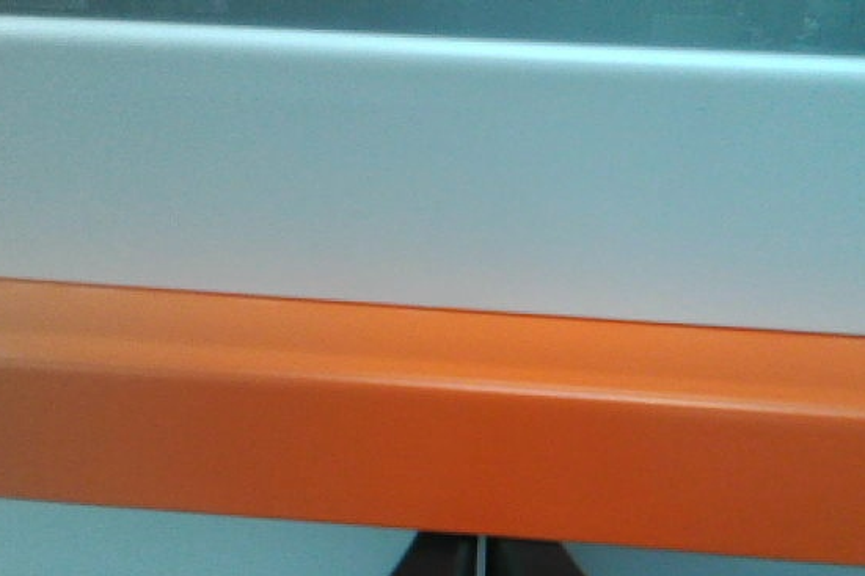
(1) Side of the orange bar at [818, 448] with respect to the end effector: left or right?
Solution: right
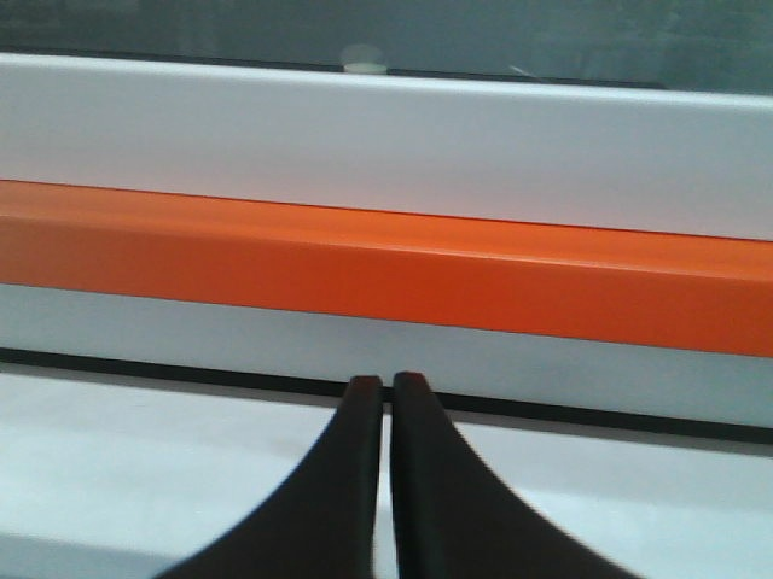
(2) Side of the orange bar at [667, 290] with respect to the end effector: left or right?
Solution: right
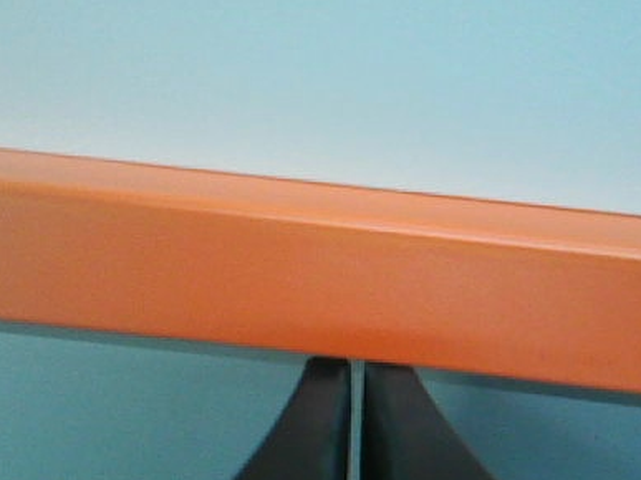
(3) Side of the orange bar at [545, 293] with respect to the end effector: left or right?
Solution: right
